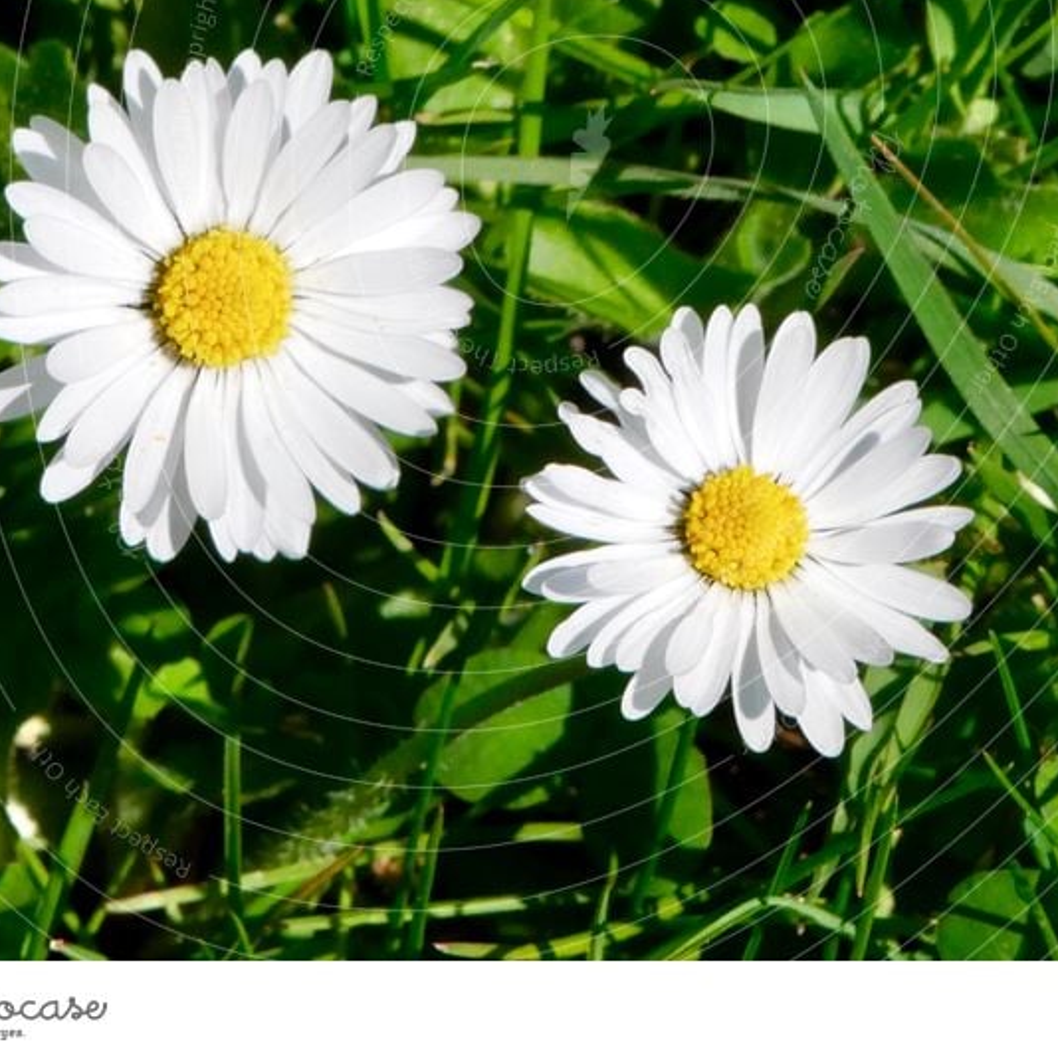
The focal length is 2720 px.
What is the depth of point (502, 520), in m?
0.144
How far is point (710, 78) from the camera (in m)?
0.146
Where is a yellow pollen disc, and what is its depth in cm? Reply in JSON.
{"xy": [222, 298], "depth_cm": 13.2}
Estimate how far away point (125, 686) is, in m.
0.140
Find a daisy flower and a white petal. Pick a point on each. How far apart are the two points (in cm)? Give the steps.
Daisy flower: at (226, 302), depth ≈ 13.2 cm
White petal: at (781, 391), depth ≈ 13.7 cm
Difference across the image ≈ 2.8 cm
Depth difference = 13.7 − 13.2 = 0.5 cm
Distance = √(difference across the image² + depth difference²) = √(2.8² + 0.5²) = 2.8 cm
